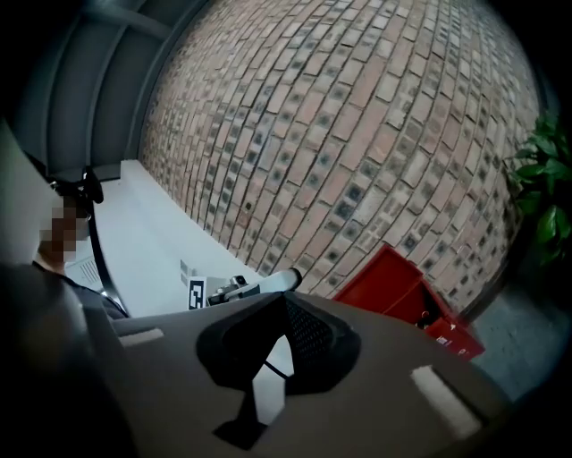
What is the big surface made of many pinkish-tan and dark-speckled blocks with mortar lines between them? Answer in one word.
Wall

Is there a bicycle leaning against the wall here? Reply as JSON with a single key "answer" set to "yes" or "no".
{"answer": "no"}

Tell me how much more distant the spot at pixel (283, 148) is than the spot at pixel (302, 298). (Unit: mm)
314 mm

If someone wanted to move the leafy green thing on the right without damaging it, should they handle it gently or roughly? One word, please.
Gently

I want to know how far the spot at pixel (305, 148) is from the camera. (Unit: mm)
387 mm

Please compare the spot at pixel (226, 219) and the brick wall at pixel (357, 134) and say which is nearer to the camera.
the brick wall at pixel (357, 134)

